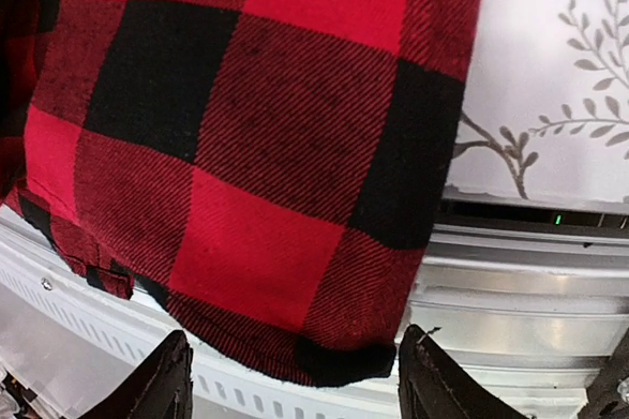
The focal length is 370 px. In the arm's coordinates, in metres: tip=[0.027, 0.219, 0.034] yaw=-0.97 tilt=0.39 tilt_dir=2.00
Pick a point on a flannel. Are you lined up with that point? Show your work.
Flannel: pixel (210, 92)
Where the gripper would land: (295, 346)
Gap right in the picture: about -0.021 m
Gap up in the picture: about 0.069 m
Picture right, in the arm's axes = (cos(yaw), sin(yaw)) = (cos(-0.97), sin(-0.97)) = (0.565, -0.825)
Picture up, in the arm's axes = (-sin(yaw), cos(yaw)) = (0.825, 0.565)
Move = gap right * picture right + gap up * picture up = -0.021 * (0.565, -0.825) + 0.069 * (0.825, 0.565) = (0.045, 0.056) m
Goal = tip + move = (0.027, 0.219) + (0.045, 0.056) = (0.072, 0.275) m
Distance to move = sqrt(0.045^2 + 0.056^2) = 0.072 m
Lined up (within 0.02 m)? 0.072 >= 0.02, so no
